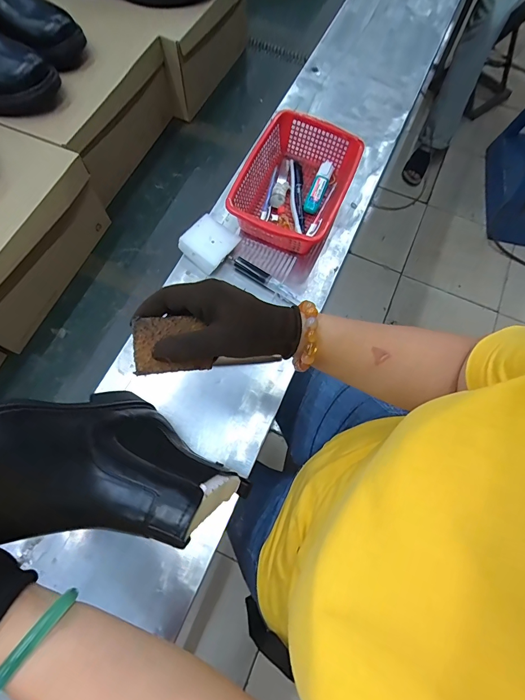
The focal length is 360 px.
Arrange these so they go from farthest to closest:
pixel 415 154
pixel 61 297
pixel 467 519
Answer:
pixel 415 154
pixel 61 297
pixel 467 519

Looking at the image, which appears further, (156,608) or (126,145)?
(126,145)

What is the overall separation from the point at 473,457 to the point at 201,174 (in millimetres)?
604

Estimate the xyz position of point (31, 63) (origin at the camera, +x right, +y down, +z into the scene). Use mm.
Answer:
(-295, -366, 453)

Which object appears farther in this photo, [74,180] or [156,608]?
[74,180]

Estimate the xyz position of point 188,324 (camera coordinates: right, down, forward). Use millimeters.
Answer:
(-65, -22, 309)

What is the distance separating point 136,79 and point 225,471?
58.9 centimetres

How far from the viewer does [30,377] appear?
490 millimetres

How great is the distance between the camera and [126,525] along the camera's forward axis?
0.288 metres

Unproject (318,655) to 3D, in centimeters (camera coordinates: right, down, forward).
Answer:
(3.0, 16.2, 18.8)

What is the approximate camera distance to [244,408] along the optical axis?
1.568 ft

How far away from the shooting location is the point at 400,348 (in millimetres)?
325

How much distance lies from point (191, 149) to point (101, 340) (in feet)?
1.282

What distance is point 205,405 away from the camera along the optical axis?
47.3cm

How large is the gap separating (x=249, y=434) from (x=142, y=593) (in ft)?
0.692

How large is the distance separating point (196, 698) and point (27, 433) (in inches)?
8.88

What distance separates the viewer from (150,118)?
2.030ft

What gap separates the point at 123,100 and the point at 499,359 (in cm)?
60.4

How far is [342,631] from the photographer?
0.187 metres

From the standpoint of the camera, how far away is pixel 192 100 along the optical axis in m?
0.633

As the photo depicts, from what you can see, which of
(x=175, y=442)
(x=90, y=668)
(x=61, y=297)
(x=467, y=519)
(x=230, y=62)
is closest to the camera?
(x=467, y=519)

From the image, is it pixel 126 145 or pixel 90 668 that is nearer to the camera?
pixel 90 668

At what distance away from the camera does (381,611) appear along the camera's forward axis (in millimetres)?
183
